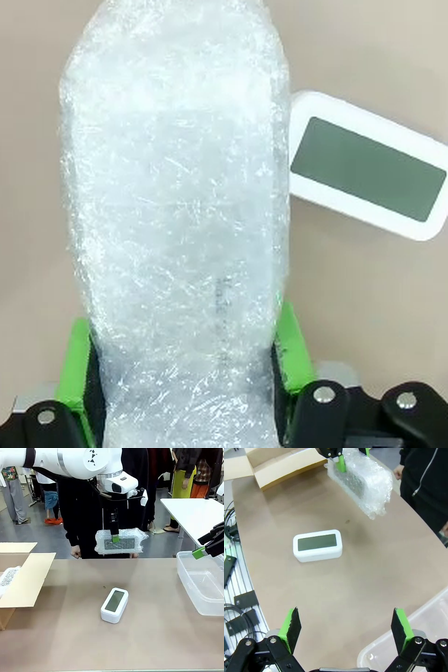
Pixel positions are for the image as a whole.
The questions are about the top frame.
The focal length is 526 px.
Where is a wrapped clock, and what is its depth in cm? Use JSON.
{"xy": [180, 272], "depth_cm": 12.5}
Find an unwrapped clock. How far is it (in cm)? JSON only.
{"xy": [371, 164], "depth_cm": 33.9}
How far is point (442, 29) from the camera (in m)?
0.311
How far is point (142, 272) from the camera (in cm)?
12.6
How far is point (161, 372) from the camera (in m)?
0.136
